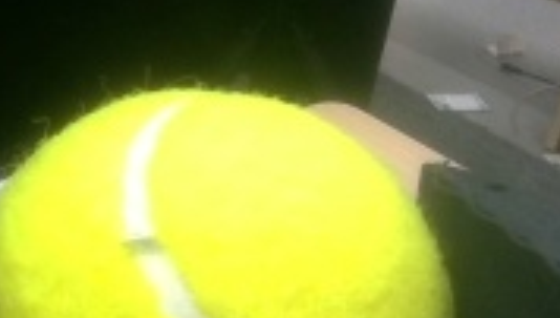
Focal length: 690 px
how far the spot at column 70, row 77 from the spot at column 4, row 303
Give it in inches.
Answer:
51.0 inches.
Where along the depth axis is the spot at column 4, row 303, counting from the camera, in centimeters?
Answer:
7.3 centimeters.
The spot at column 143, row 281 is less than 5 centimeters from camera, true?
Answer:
No.
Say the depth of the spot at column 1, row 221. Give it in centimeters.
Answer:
7.8 centimeters.
